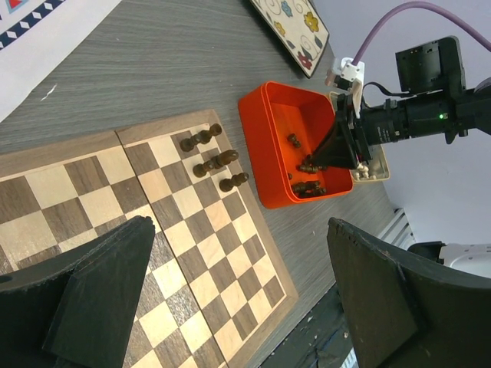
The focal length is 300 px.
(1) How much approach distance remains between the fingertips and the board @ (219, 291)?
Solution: 41 mm
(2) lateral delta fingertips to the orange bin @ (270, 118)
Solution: right 40 mm
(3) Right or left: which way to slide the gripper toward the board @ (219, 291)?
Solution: left
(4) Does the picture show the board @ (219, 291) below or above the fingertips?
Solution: below
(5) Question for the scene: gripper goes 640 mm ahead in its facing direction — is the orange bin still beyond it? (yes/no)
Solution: no
